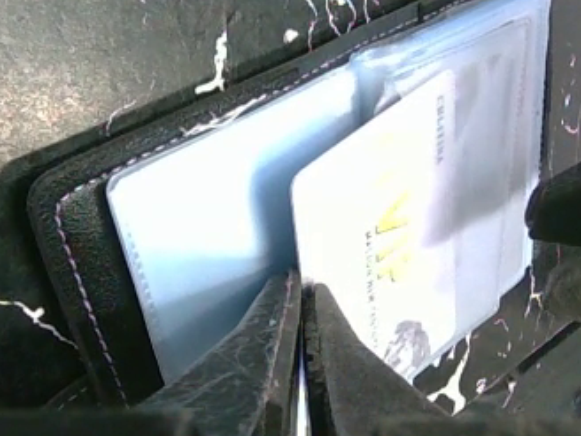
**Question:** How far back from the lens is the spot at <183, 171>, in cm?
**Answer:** 12.4 cm

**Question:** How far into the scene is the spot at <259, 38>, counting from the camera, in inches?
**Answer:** 5.4 in

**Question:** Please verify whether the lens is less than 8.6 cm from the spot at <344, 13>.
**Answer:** No

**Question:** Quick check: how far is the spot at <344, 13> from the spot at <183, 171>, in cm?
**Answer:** 5.4 cm

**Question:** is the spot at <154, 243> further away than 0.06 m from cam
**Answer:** Yes

